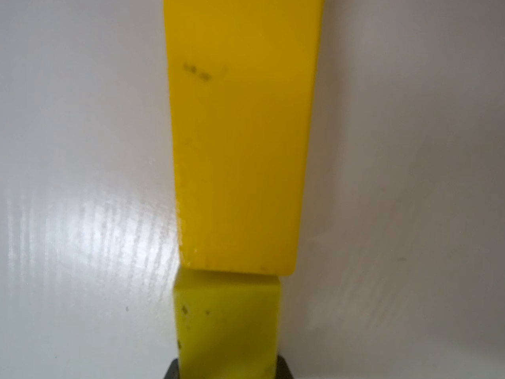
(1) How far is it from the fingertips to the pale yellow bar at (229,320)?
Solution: 3.6 centimetres
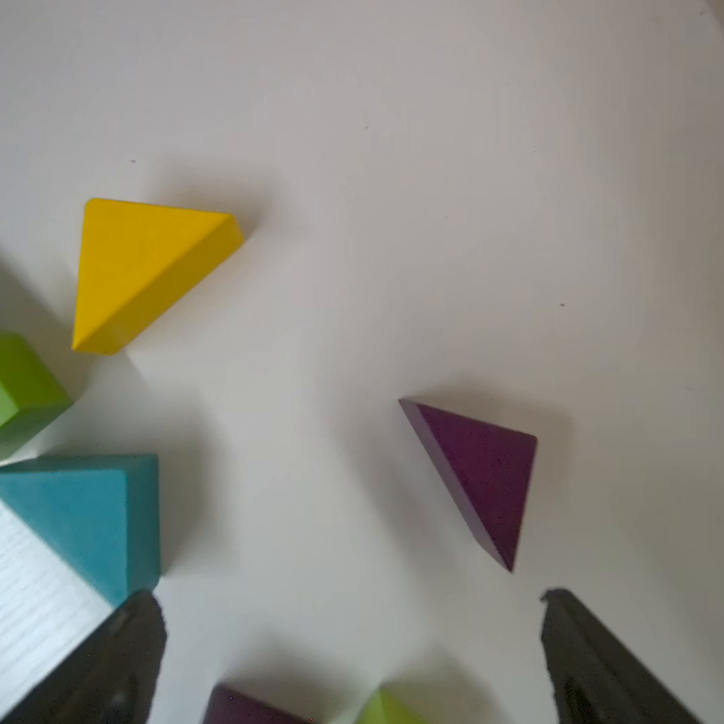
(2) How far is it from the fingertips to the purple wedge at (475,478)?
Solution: 6.5 centimetres
